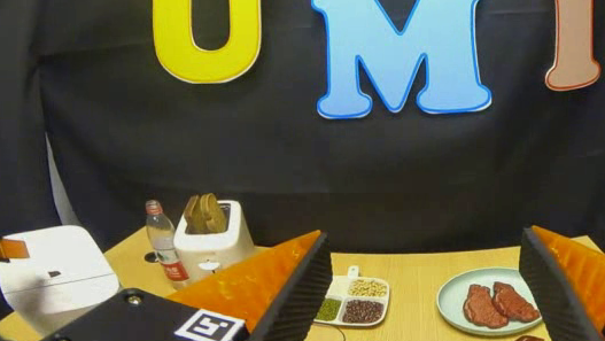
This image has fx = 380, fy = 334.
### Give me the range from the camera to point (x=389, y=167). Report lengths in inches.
around 29.8 in

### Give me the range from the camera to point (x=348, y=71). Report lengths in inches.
around 28.3 in

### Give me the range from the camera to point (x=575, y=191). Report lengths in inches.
around 26.4 in

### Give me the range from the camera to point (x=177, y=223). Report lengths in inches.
around 38.0 in

